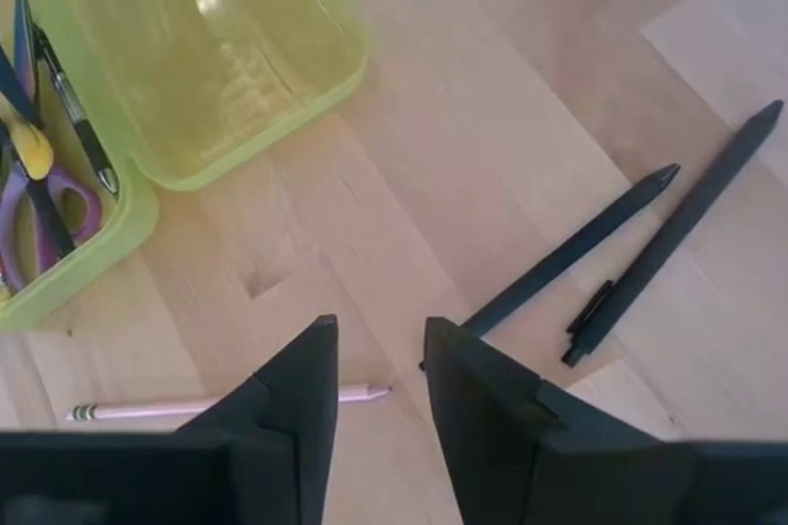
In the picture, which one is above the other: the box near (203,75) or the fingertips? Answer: The box near (203,75).
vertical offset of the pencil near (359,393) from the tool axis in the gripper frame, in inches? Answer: 3 down
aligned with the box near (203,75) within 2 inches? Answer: Nope.
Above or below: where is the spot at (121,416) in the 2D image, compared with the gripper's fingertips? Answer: Below.
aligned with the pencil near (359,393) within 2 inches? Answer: Nope.
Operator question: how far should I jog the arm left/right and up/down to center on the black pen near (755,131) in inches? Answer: 7 right; 1 up
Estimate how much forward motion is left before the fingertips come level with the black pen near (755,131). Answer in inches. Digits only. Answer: 5
